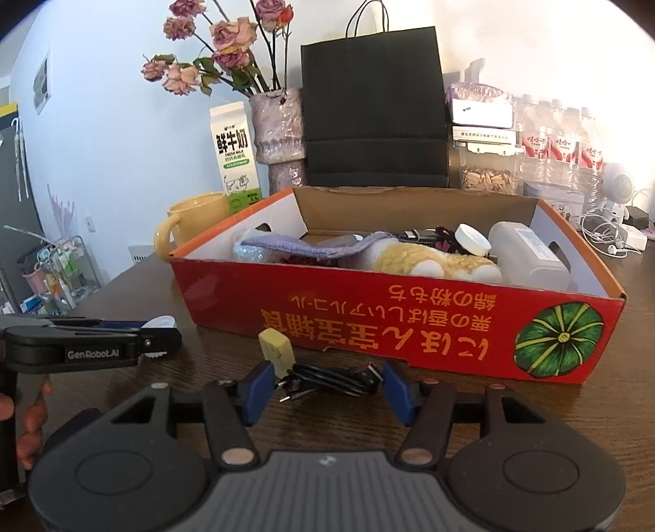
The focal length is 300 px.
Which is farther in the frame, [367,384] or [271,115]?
[271,115]

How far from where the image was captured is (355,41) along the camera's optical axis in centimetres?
38.7

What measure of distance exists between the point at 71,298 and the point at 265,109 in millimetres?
1611

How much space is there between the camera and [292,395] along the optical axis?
0.596ft

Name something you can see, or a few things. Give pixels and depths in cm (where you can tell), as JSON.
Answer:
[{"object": "red box", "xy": [409, 323], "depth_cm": 17.4}, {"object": "purple cloth", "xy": [303, 249], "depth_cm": 22.2}, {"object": "small yellow-green block", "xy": [278, 354]}, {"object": "white bottle", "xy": [528, 256], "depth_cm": 17.7}, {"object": "cap", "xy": [160, 323]}, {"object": "coiled black cable", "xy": [331, 378]}]

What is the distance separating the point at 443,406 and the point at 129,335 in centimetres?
16.7

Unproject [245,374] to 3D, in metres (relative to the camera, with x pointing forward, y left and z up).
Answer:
(0.206, 0.060, -0.056)

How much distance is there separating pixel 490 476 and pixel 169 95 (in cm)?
102.9

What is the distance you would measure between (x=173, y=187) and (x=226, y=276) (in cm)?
84.2

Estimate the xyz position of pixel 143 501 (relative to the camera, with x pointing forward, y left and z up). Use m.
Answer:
(0.037, 0.033, -0.036)

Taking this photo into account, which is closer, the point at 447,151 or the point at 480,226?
the point at 480,226

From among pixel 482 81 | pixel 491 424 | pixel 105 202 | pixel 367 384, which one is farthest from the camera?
pixel 105 202

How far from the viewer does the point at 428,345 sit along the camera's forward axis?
17.8cm

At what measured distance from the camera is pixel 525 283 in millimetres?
172

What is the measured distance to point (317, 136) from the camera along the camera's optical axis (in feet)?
1.661

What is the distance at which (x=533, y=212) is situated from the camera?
0.296 m

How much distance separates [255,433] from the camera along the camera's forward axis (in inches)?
6.38

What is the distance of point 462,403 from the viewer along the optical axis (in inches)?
3.32
